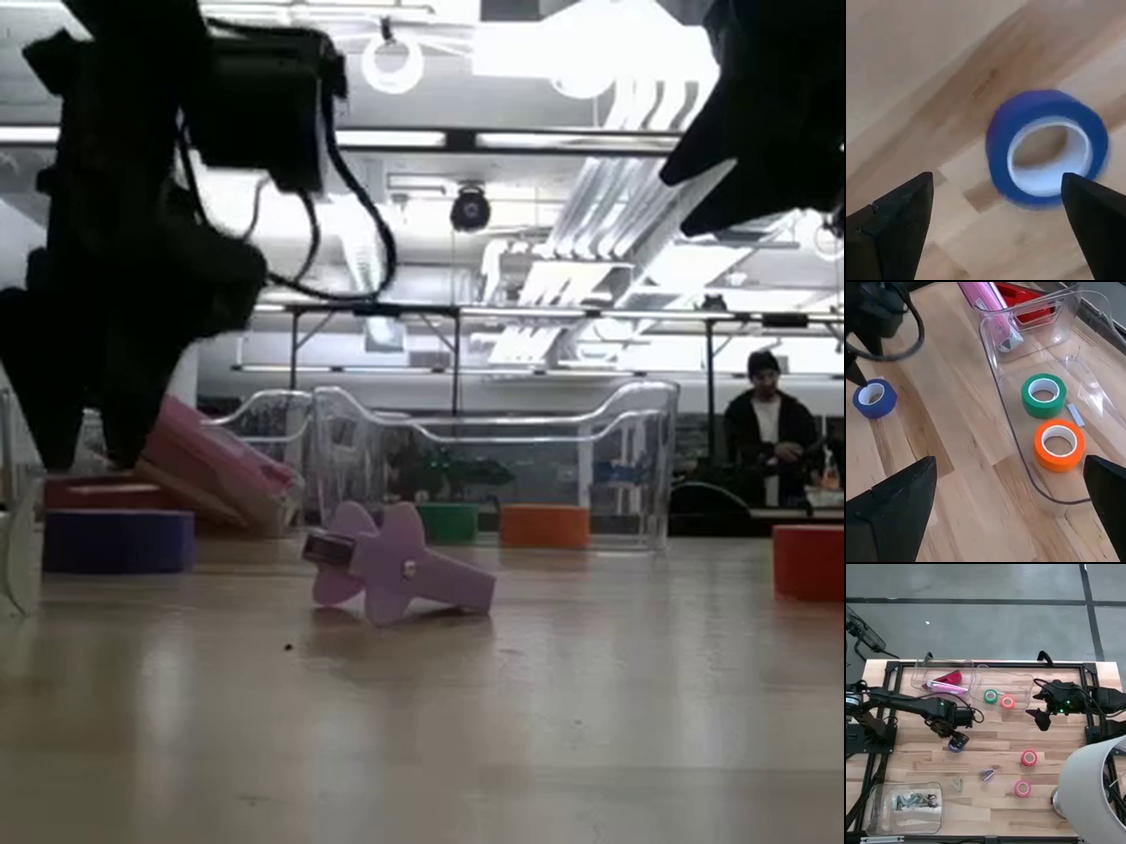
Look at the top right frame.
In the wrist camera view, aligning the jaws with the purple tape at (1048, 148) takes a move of three centimetres right and zero centimetres up.
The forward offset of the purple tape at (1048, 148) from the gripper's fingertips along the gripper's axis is four centimetres.
